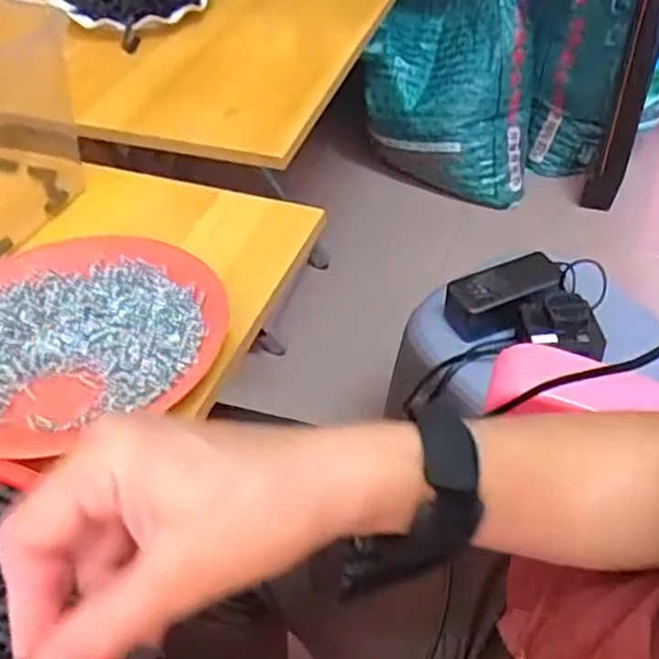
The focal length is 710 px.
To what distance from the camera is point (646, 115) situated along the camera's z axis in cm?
141.7

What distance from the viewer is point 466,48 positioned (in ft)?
4.44

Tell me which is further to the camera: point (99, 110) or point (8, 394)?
point (99, 110)

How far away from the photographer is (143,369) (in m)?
0.47

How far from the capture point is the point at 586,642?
1.037ft

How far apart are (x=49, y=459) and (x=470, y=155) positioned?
1152 millimetres

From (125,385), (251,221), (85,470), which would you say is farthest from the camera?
(251,221)

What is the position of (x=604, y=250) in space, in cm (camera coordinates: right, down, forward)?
(61.6, -17.6, 152.6)

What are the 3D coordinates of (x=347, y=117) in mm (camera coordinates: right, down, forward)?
(41, -424, 1435)

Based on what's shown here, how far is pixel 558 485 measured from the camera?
30.9 cm

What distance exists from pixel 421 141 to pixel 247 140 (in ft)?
1.21

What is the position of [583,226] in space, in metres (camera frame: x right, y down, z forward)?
(0.554, -0.223, 1.490)

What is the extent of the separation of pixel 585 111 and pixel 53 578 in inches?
56.64

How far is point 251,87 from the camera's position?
55.47 inches

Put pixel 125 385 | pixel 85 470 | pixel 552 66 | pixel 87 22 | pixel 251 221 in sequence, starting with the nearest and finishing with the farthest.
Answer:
pixel 85 470
pixel 125 385
pixel 251 221
pixel 87 22
pixel 552 66

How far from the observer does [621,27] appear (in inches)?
51.07

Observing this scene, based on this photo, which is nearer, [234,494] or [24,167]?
[234,494]

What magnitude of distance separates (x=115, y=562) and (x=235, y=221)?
41.6 centimetres

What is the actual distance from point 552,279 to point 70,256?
1.608 feet

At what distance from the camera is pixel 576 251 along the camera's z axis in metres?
1.56

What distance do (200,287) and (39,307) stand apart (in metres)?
0.11

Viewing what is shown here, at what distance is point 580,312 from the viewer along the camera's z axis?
71.0 centimetres

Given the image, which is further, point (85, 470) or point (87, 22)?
point (87, 22)
